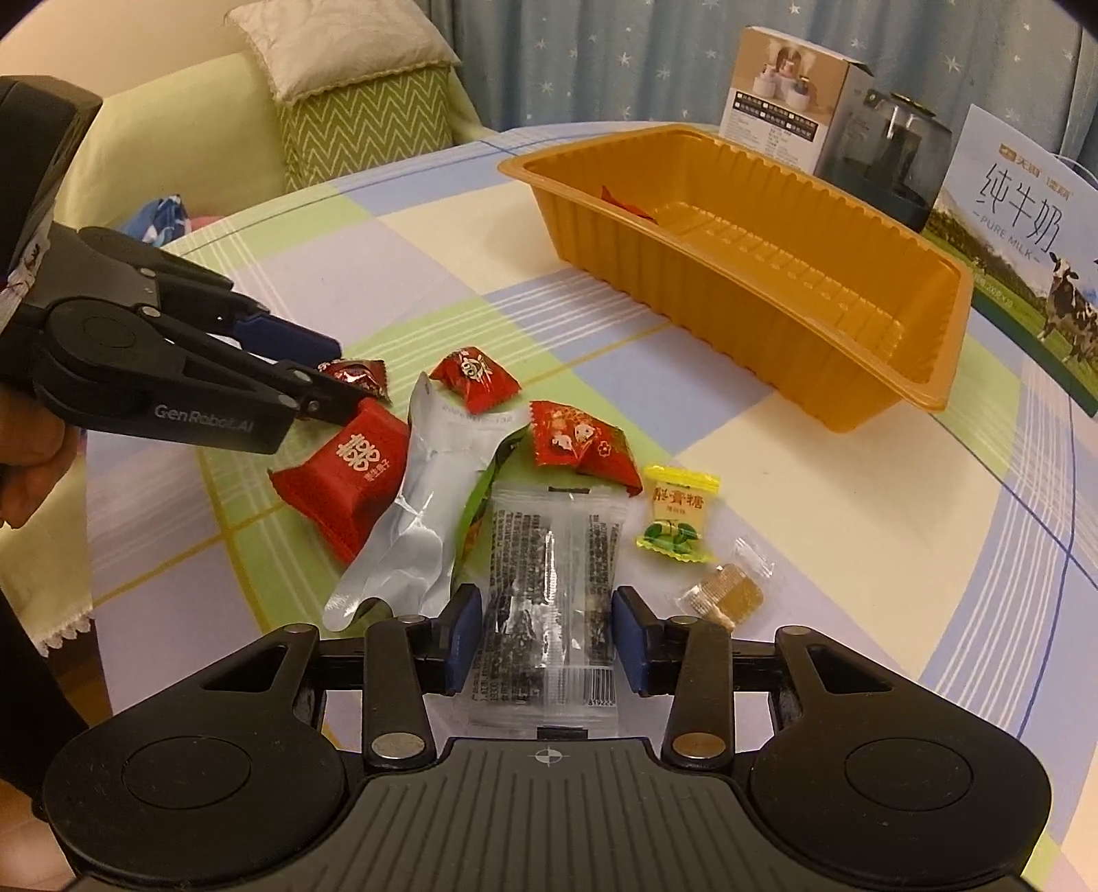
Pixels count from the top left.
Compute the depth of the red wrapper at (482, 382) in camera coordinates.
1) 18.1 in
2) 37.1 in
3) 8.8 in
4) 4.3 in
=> 3)
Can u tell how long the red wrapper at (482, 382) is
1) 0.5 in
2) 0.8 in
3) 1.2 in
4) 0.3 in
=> 3)
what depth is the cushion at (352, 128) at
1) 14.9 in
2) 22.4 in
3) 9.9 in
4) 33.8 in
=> 4)
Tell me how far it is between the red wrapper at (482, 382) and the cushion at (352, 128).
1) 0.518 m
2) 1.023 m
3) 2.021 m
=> 2)
